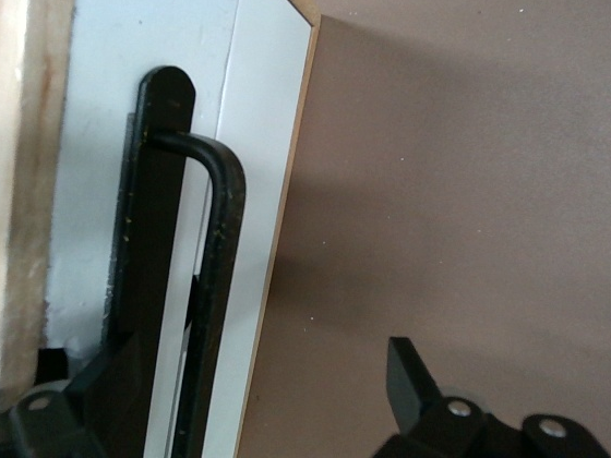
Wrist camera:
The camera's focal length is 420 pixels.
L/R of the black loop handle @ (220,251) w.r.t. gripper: Left
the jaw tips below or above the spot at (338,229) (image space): Below
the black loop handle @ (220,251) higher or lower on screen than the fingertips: Higher
